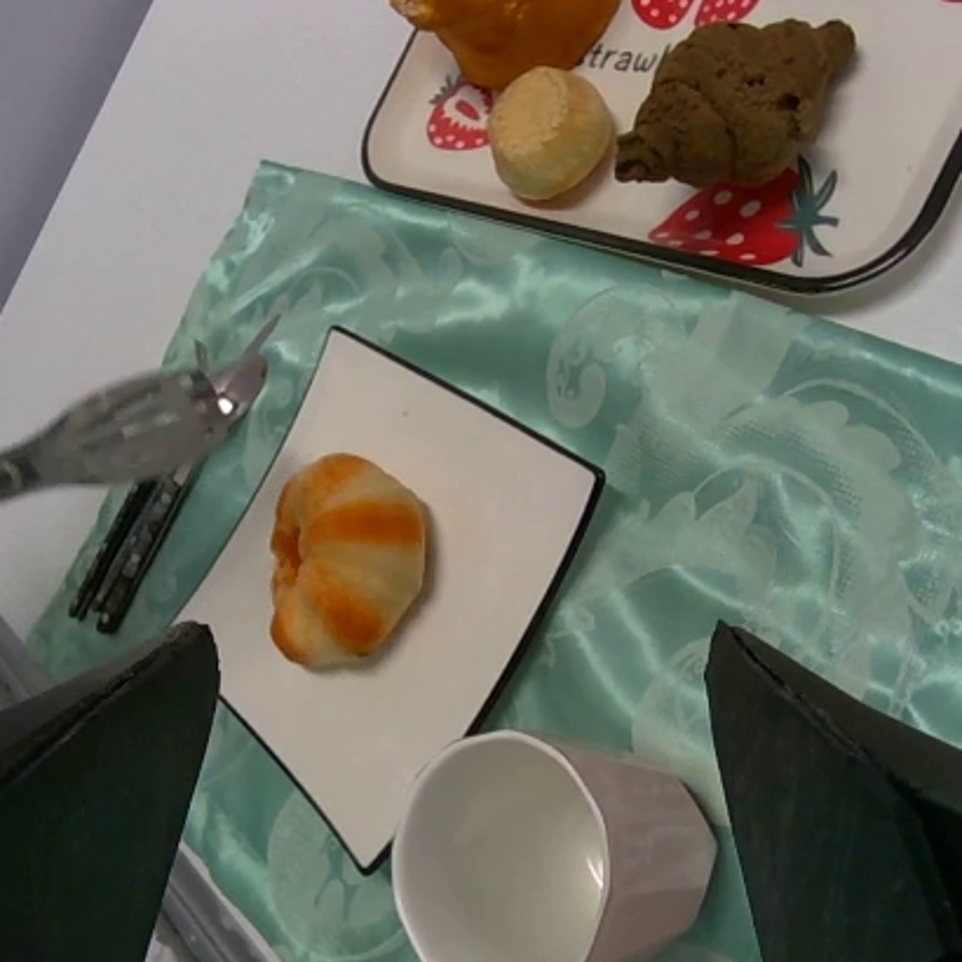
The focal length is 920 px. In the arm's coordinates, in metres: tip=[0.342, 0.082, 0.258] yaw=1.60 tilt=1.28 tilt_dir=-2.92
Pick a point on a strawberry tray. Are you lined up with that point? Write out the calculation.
Strawberry tray: pixel (939, 31)
Spot straight below the gripper: (832, 769)
Error right in the picture ≈ 0.082 m
Error up in the picture ≈ 0.300 m
Picture right, in the arm's axes = (cos(yaw), sin(yaw)) = (cos(1.60), sin(1.60)) = (-0.029, 1.000)
Picture up, in the arm's axes = (-sin(yaw), cos(yaw)) = (-1.000, -0.029)
Move = error right · picture right + error up · picture up = 0.082 · (-0.029, 1.000) + 0.300 · (-1.000, -0.029) = (-0.302, 0.073) m
Target = tip + move = (0.342, 0.082) + (-0.302, 0.073) = (0.040, 0.155) m
Distance to move = √((-0.302)² + 0.073²) = 0.311 m
Lined up (within 0.02 m)? 0.311 ≥ 0.02, so no
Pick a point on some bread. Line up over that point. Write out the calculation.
Bread: pixel (350, 529)
Spot straight below the gripper: (832, 769)
Error right in the picture ≈ -0.198 m
Error up in the picture ≈ 0.117 m
Picture right, in the arm's axes = (cos(yaw), sin(yaw)) = (cos(1.60), sin(1.60)) = (-0.029, 1.000)
Picture up, in the arm's axes = (-sin(yaw), cos(yaw)) = (-1.000, -0.029)
Move = error right · picture right + error up · picture up = -0.198 · (-0.029, 1.000) + 0.117 · (-1.000, -0.029) = (-0.111, -0.201) m
Target = tip + move = (0.342, 0.082) + (-0.111, -0.201) = (0.231, -0.119) m
Distance to move = √((-0.111)² + (-0.201)²) = 0.230 m
Lined up before the move (within 0.02 m)? 0.230 ≥ 0.02, so no
